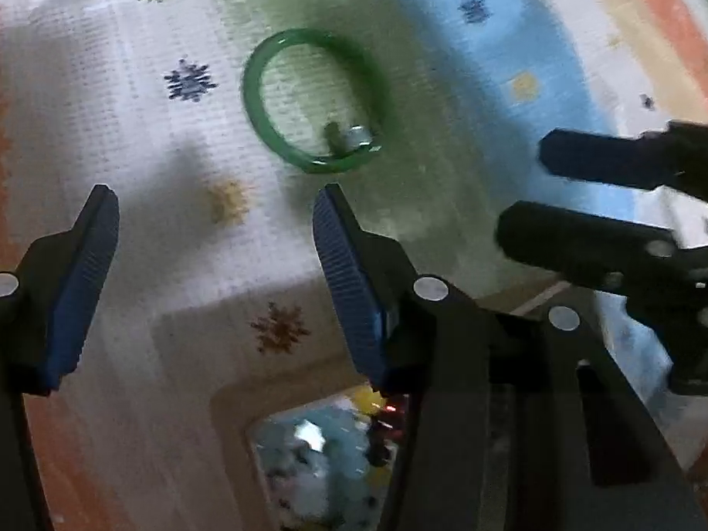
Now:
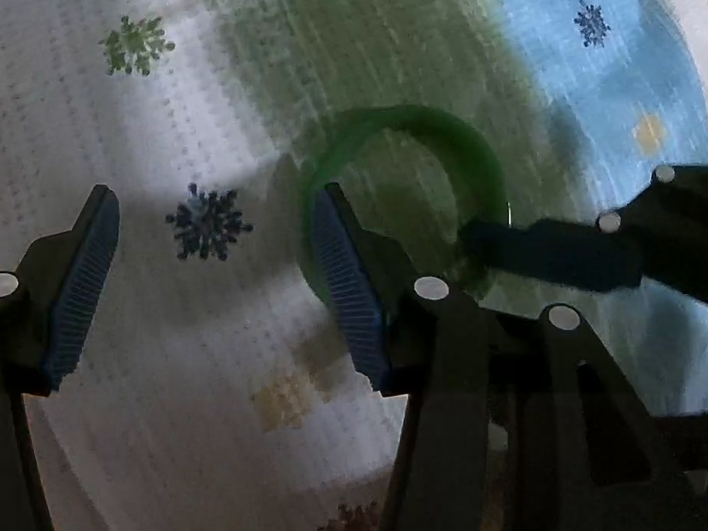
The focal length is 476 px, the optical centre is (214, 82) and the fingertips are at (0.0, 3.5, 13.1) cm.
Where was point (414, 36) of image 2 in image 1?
out of view
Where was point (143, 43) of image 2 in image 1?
out of view
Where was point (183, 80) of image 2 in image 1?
[182, 7]
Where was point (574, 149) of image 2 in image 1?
[448, 83]
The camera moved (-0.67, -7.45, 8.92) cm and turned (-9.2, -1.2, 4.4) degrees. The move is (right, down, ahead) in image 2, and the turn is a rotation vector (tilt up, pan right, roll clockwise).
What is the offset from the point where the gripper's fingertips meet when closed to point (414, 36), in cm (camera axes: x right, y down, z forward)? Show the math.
Match in image 1: out of view, so can't triangulate
Depth by eye ≈ 15.5 cm
Right of the camera ≈ 7.0 cm
Down from the camera ≈ -1.6 cm
Offset = (right, down, depth) - fingertips = (7.0, -1.6, 15.5) - (0.0, 3.5, 13.1) = (7.0, -5.1, 2.4) cm
Between the fingers? no
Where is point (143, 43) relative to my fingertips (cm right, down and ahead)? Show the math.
Match in image 1: out of view, so can't triangulate
Depth by eye ≈ 14.7 cm
Right of the camera = (x - centre x) * depth / focal length = (143 - 214) * 14.7 / 476 = -2.2 cm
Down from the camera = (y - centre y) * depth / focal length = (43 - 82) * 14.7 / 476 = -1.2 cm
Offset = (right, down, depth) - fingertips = (-2.2, -1.2, 14.7) - (0.0, 3.5, 13.1) = (-2.2, -4.7, 1.6) cm
Between the fingers? no
